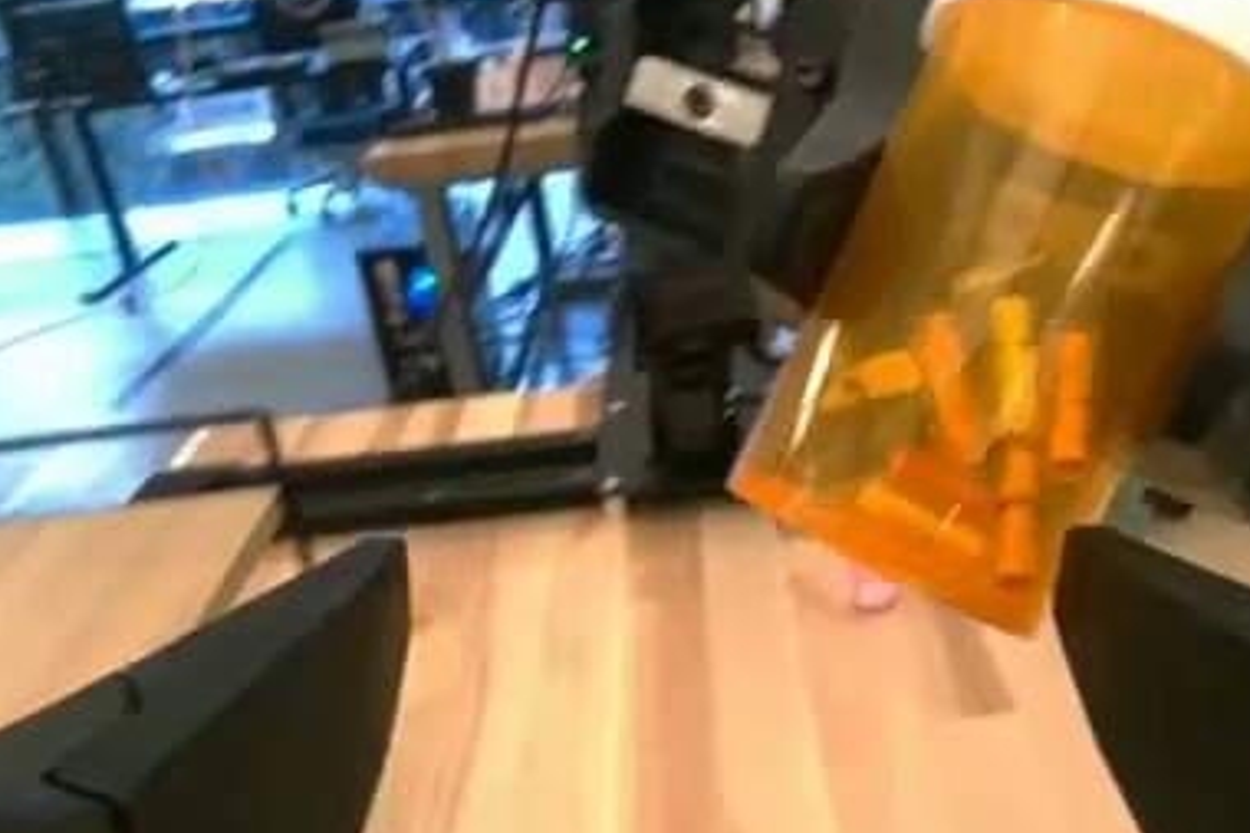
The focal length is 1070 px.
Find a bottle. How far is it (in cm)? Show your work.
Location: (1031, 324)
Opposite edges: (868, 191), (1202, 338)
Size in pixels = √((1202 − 868)² + (338 − 191)²) = 365 px
Real size ≈ 3.8 cm
Depth = focal length × real size / size in pixels = 1070 × 3.8 / 365 = 11.1 cm
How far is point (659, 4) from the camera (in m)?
0.197
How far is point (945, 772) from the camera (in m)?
0.439
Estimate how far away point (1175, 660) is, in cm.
8.5
